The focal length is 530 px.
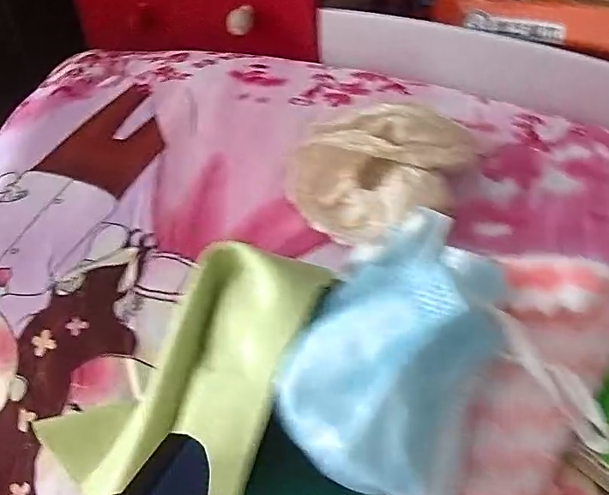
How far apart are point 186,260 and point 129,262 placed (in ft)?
0.110

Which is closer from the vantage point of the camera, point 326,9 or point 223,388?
point 223,388

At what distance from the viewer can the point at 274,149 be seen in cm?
33.0

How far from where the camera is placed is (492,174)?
30.0cm

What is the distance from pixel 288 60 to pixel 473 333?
357 mm

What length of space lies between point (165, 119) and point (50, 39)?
0.985 ft

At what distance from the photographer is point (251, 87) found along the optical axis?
1.252ft

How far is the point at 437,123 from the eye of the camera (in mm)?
268

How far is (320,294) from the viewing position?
18.1 centimetres

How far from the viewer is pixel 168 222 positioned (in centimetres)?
29.7

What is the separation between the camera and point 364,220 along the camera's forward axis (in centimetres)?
26.7

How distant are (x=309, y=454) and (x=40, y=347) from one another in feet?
0.542

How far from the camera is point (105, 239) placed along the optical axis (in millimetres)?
289

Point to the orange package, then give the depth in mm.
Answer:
(571, 15), 352 mm

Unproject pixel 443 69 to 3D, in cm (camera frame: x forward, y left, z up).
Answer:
(37.9, -10.1, 13.8)

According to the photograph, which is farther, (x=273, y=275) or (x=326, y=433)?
(x=273, y=275)

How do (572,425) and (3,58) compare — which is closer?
(572,425)

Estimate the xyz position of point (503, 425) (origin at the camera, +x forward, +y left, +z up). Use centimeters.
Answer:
(16.0, -6.5, -6.0)
